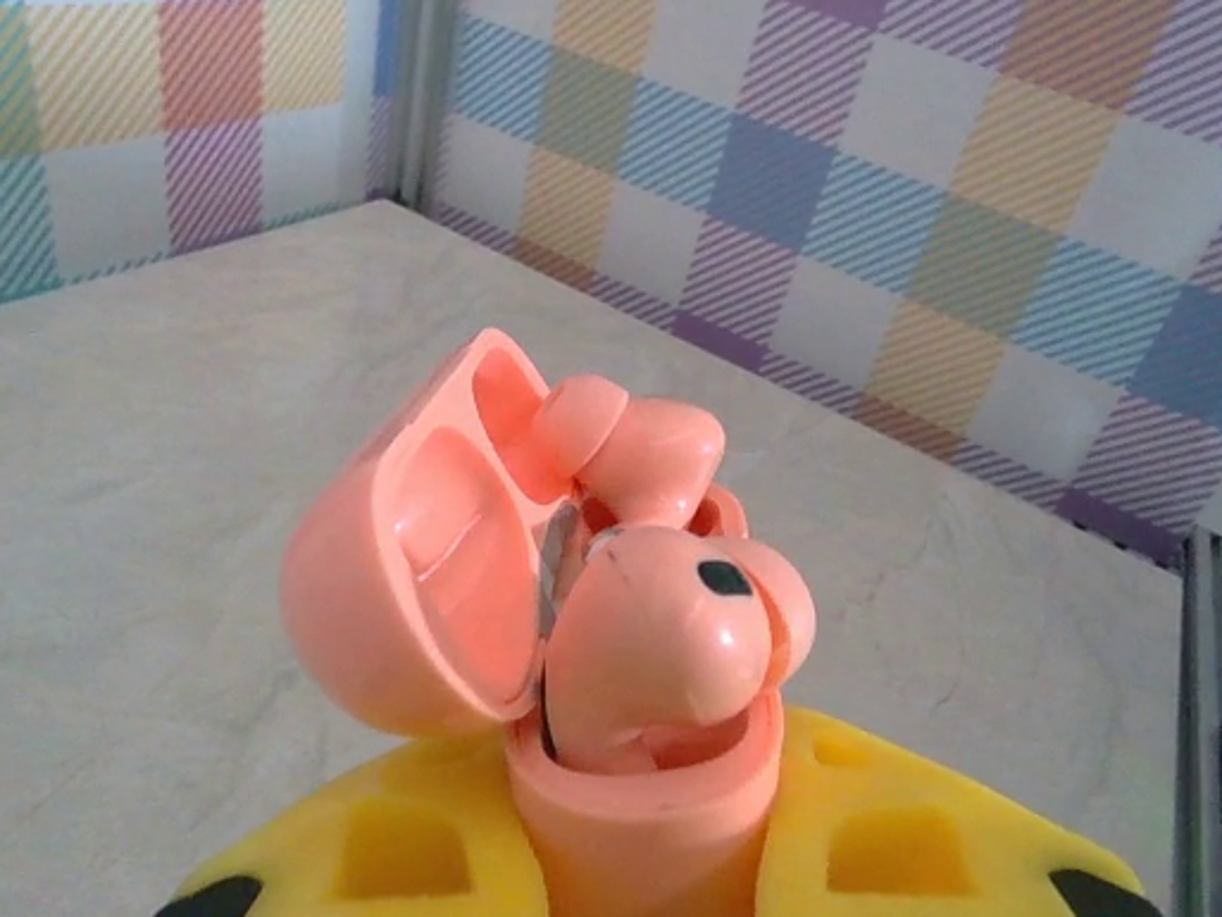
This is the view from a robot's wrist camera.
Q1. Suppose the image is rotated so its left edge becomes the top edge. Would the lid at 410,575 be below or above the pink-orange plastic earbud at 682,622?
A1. above

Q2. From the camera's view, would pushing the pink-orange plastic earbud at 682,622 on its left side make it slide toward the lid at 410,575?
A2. no

